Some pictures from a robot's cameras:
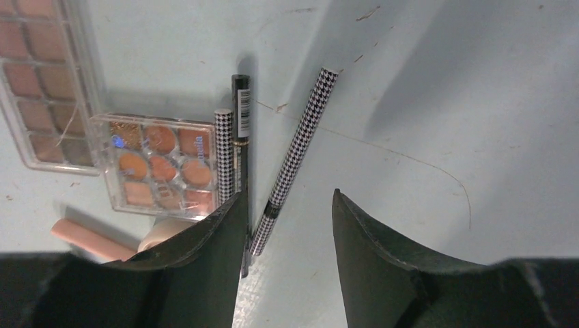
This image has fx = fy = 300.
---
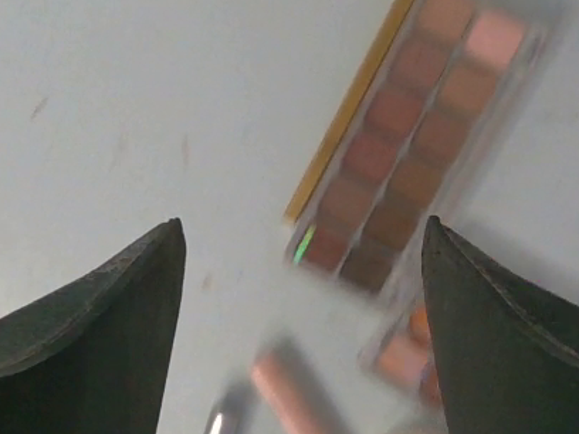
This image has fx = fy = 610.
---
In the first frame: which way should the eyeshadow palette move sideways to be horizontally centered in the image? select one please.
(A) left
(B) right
(B)
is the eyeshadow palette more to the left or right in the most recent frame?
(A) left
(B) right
(B)
